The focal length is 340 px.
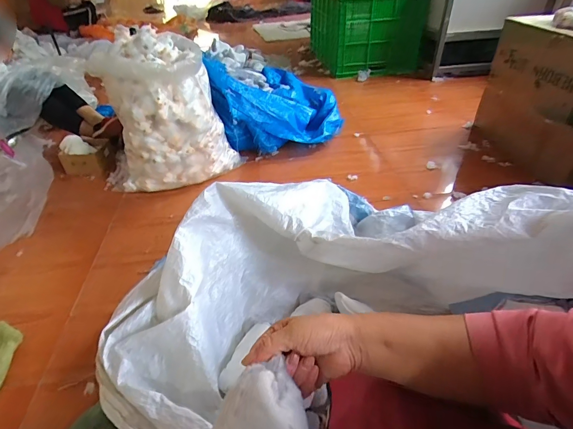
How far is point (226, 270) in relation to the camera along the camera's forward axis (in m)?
0.88

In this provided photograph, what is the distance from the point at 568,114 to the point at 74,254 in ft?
6.05

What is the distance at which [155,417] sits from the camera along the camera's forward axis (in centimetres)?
63.2

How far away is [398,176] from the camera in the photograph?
1.48 metres

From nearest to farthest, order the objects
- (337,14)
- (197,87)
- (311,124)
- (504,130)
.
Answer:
(197,87)
(504,130)
(311,124)
(337,14)

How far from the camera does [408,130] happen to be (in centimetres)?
178.9

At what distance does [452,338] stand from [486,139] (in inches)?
61.34

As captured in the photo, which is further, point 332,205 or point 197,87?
point 197,87

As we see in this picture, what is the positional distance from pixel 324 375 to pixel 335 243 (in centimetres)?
42.2

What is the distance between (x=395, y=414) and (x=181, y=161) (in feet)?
3.80

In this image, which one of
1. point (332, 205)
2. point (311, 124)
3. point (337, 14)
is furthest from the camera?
point (337, 14)

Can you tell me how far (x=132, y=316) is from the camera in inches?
30.00

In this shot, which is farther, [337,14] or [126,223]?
[337,14]

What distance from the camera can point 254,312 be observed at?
88.4 cm

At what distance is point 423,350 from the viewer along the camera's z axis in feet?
1.17

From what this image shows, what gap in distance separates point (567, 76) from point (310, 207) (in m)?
1.06

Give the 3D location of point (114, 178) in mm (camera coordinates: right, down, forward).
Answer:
(-762, -159, 1508)

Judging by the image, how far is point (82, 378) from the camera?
844 mm

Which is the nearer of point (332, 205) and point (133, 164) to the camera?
point (332, 205)

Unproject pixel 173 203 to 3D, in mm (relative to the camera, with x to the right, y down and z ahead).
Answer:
(-447, -45, 1348)

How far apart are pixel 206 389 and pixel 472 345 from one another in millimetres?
531

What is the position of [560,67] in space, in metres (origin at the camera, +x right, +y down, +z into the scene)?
(0.961, -0.517, 1.197)

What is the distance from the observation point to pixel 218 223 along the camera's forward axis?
0.87 metres
